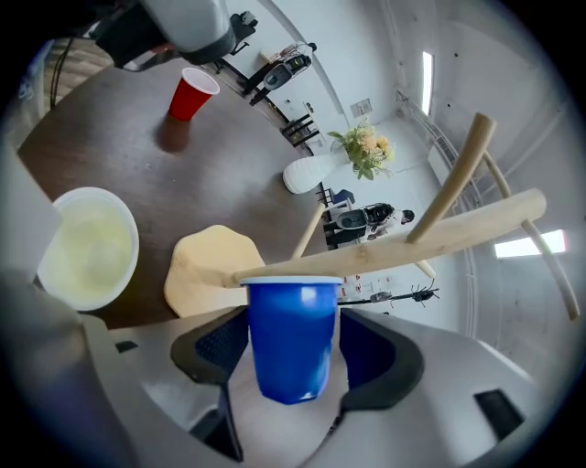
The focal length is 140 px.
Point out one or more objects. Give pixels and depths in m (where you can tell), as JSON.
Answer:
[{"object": "pale wooden mug tree", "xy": [394, 246], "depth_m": 0.071}, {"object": "smooth blue plastic cup", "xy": [291, 315]}]

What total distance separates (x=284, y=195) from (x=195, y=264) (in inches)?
11.79

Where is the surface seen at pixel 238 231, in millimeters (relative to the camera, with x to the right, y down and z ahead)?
(-89, -11, 219)

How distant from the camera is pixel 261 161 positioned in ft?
1.07

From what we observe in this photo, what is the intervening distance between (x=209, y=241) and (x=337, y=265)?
0.16 metres

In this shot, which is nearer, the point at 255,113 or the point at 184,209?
the point at 184,209

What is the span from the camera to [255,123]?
1.131ft

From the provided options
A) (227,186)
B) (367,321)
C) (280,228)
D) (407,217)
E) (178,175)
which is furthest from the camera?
(407,217)

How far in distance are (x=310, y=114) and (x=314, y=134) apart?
0.39m

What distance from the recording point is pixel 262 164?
0.33m

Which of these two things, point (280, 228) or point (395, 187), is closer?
point (280, 228)

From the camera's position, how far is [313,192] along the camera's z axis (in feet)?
2.01

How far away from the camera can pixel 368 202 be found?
2838 mm

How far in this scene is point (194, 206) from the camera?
6.39 inches

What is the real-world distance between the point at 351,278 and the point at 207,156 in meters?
2.80

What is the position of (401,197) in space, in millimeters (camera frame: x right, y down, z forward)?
(2325, -873, 2443)

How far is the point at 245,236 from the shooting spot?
21.5cm

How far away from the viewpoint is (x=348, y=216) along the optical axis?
6.599 ft
